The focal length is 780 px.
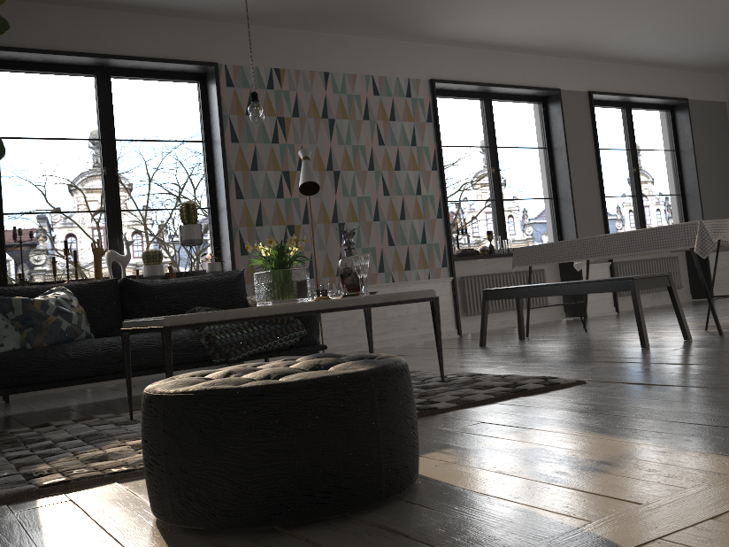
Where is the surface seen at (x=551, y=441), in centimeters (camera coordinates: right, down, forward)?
(59, 53, 248)

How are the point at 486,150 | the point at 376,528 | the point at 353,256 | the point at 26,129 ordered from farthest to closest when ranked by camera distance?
the point at 26,129, the point at 486,150, the point at 353,256, the point at 376,528

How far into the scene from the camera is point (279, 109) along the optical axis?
700 centimetres

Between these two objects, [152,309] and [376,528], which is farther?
[152,309]

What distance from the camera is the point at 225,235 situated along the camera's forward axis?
6.72 m

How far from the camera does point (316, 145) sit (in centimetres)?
717

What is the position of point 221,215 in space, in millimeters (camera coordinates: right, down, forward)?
(-1229, -501, 6758)

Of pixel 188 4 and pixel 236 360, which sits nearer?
pixel 236 360

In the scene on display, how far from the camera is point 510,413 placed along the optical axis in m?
3.06

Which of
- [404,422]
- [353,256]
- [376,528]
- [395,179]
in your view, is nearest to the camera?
[376,528]

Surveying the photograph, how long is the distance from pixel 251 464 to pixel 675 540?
2.95 feet

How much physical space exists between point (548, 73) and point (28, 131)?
104 ft

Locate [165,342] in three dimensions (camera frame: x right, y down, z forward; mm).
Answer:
(-842, 289, 3364)

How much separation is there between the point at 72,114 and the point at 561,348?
114 ft

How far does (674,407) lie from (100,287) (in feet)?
11.9

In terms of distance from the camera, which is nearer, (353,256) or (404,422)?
(404,422)

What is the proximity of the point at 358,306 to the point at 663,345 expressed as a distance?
2.26 metres

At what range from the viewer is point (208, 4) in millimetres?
6356

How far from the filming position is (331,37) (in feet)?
24.1

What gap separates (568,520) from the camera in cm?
168

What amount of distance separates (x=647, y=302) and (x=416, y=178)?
12.6ft

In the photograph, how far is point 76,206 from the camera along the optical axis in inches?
1412

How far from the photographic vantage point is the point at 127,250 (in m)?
6.32
